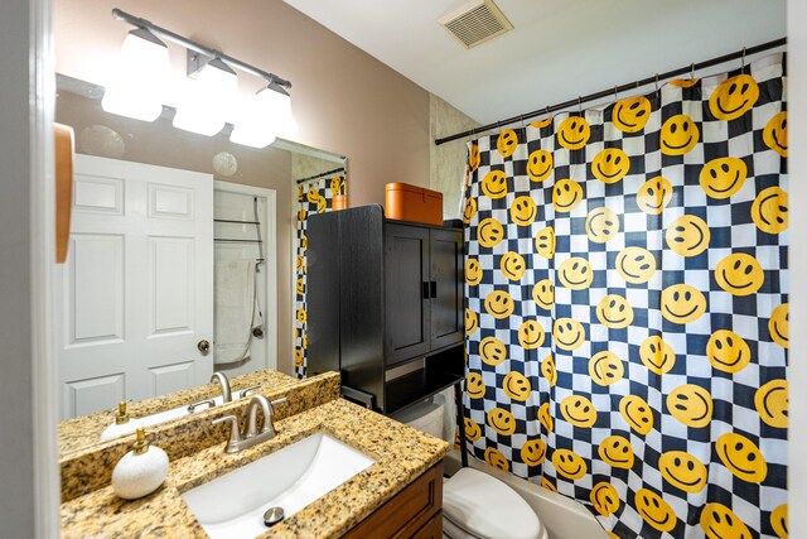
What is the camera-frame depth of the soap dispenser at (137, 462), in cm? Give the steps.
Edge pixels: (157, 446), (123, 499)
Real size across the view ≈ 14.1 cm
Size in the image = √((157 − 123)² + (499 − 446)²) = 63 px
Focal length ≈ 320 px
Depth = focal length × real size / size in the image = 320 × 14.1 / 63 = 71.6 cm
